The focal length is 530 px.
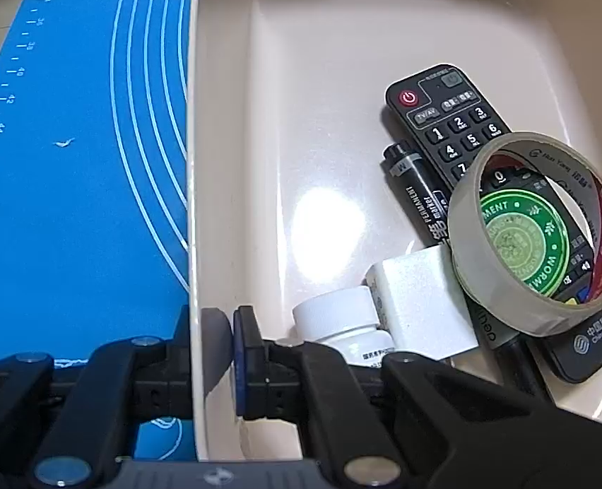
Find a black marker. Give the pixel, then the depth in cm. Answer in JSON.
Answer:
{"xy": [414, 191], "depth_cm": 24.7}

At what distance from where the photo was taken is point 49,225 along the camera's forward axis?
9.55 inches

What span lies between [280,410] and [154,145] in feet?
0.630

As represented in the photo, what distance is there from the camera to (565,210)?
0.213 metres

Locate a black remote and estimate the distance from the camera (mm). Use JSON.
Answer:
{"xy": [446, 116], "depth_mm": 249}

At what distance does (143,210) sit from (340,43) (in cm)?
14.5

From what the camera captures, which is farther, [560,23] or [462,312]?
[560,23]

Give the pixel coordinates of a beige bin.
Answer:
(198, 127)

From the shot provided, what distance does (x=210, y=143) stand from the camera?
0.492 feet

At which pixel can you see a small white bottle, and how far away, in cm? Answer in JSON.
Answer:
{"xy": [336, 318], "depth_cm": 20.0}

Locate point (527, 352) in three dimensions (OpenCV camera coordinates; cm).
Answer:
(10.1, 4.9, 21.5)

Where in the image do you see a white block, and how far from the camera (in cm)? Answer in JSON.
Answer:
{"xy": [421, 304], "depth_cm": 21.2}

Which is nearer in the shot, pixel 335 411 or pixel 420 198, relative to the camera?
pixel 335 411

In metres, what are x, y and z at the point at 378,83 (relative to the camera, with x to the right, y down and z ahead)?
(0.044, -0.087, 0.276)

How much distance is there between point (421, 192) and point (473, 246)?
0.178 feet

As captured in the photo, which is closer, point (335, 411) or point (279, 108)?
point (335, 411)

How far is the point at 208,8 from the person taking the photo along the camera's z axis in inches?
6.13

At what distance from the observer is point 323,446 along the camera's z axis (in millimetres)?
72

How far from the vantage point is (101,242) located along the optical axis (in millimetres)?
242

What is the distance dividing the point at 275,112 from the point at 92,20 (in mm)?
135

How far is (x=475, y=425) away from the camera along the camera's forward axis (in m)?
0.070

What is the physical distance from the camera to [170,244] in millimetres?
244
